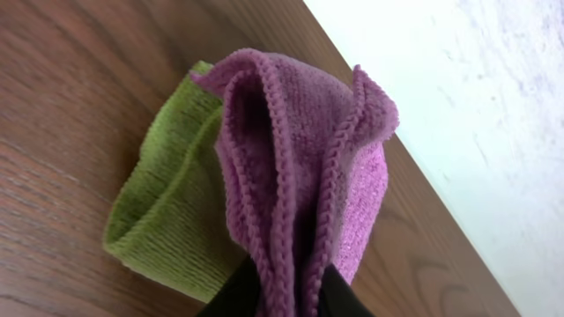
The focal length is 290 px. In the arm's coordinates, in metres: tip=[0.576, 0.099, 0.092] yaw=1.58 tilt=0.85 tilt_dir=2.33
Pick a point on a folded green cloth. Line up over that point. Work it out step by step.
Folded green cloth: at (163, 211)
Spot straight below the gripper: (218, 238)
Error right in the picture ≈ -0.022 m
Error up in the picture ≈ 0.012 m
Picture right, in the arm's axes = (cos(yaw), sin(yaw)) = (cos(1.58), sin(1.58)) = (-0.009, 1.000)
Picture up, in the arm's axes = (-sin(yaw), cos(yaw)) = (-1.000, -0.009)
Move = error right * picture right + error up * picture up = -0.022 * (-0.009, 1.000) + 0.012 * (-1.000, -0.009) = (-0.012, -0.022) m
Goal = tip + move = (0.576, 0.099) + (-0.012, -0.022) = (0.564, 0.077) m
Distance to move = sqrt((-0.012)^2 + (-0.022)^2) = 0.025 m
Lined up before moving (within 0.02 m)? 0.025 >= 0.02, so no
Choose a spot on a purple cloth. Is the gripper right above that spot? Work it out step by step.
Purple cloth: at (300, 167)
Spot straight below the gripper: (218, 238)
Error right in the picture ≈ -0.006 m, after correcting for the viewing angle (in raw pixels, the point is right of the landing spot)
Error up in the picture ≈ 0.030 m
Picture right, in the arm's axes = (cos(yaw), sin(yaw)) = (cos(1.58), sin(1.58)) = (-0.009, 1.000)
Picture up, in the arm's axes = (-sin(yaw), cos(yaw)) = (-1.000, -0.009)
Move = error right * picture right + error up * picture up = -0.006 * (-0.009, 1.000) + 0.030 * (-1.000, -0.009) = (-0.030, -0.006) m
Goal = tip + move = (0.576, 0.099) + (-0.030, -0.006) = (0.546, 0.093) m
Distance to move = sqrt((-0.030)^2 + (-0.006)^2) = 0.031 m
Lined up (within 0.02 m)? 0.031 >= 0.02, so no
